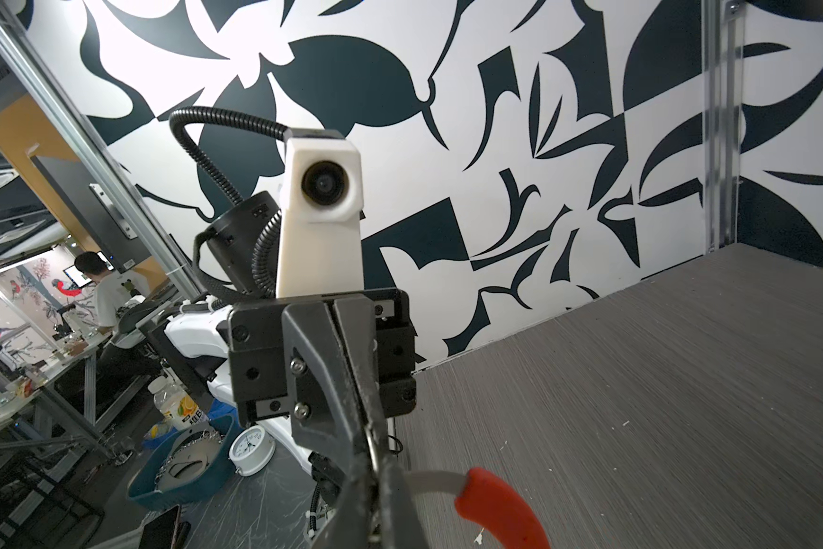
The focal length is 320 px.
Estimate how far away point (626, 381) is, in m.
0.48
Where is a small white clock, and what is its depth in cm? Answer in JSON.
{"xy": [253, 447], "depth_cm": 66.3}
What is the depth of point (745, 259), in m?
0.56
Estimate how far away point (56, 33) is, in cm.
51.0
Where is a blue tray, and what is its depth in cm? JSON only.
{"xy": [209, 482], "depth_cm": 65.2}
